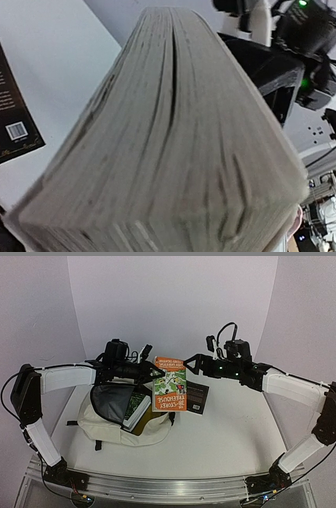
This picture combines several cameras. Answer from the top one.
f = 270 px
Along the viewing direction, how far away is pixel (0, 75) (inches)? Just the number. 14.2
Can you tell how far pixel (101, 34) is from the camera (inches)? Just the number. 25.4
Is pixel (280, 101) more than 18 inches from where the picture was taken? nope
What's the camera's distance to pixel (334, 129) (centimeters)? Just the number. 47.1
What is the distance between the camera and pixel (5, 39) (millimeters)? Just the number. 401
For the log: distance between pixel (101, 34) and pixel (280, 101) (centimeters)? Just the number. 56.9
